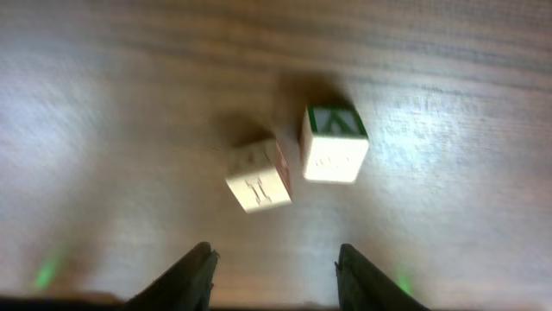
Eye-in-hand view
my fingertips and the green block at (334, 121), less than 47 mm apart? No.
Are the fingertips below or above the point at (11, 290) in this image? In the image, the fingertips are above the point at (11, 290).
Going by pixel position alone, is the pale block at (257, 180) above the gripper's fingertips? Yes.
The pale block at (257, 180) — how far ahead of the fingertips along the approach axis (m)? 0.065 m from the fingertips.
